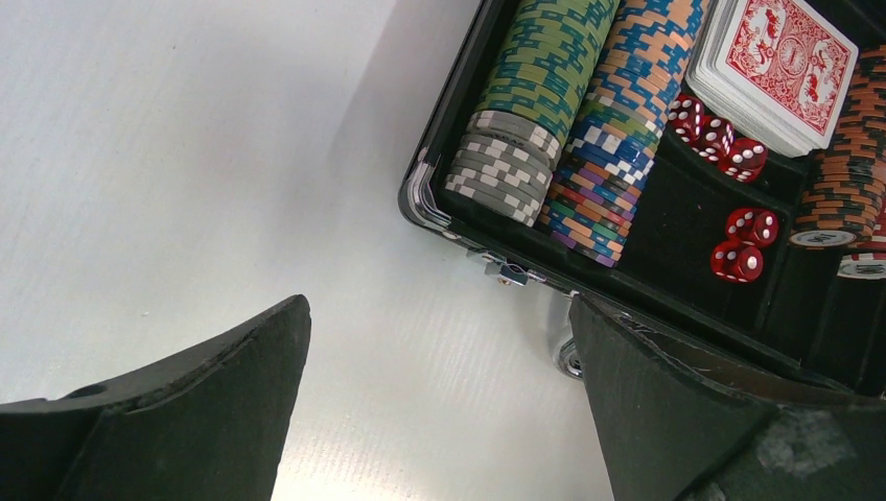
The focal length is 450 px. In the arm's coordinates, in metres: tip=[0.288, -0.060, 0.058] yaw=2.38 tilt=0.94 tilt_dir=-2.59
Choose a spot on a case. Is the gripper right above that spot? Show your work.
Case: pixel (798, 324)
Where the gripper would land: (402, 293)
Error right in the picture ≈ 0.219 m
Error up in the picture ≈ -0.021 m
Picture right, in the arm's axes = (cos(yaw), sin(yaw)) = (cos(2.38), sin(2.38)) = (-0.724, 0.690)
Picture up, in the arm's axes = (-sin(yaw), cos(yaw)) = (-0.690, -0.724)
Move = error right × picture right + error up × picture up = 0.219 × (-0.724, 0.690) + (-0.021) × (-0.690, -0.724) = (-0.144, 0.166) m
Goal = tip + move = (0.288, -0.060) + (-0.144, 0.166) = (0.144, 0.106) m
Distance to move = √((-0.144)² + 0.166²) = 0.220 m
Lined up (within 0.02 m)? 0.220 ≥ 0.02, so no
